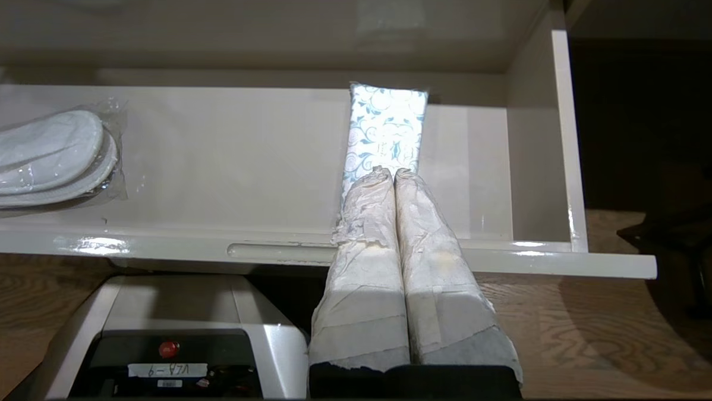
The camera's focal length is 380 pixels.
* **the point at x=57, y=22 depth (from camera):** 48.7 cm.
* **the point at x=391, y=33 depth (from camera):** 48.1 cm.
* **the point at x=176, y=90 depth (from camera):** 58.2 cm.
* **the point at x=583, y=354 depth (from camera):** 85.1 cm.
